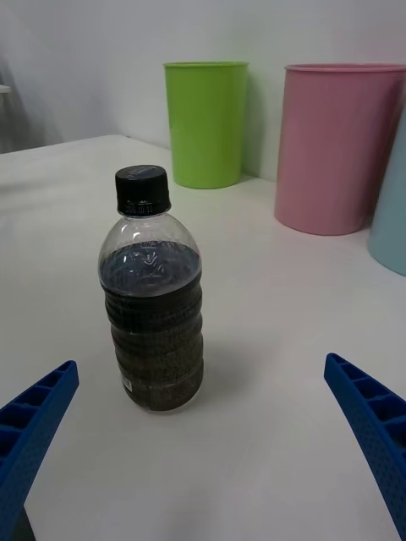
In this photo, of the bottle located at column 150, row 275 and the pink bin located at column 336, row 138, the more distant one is the pink bin.
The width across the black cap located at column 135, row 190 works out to 30 mm.
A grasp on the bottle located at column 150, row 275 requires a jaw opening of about 61 mm.
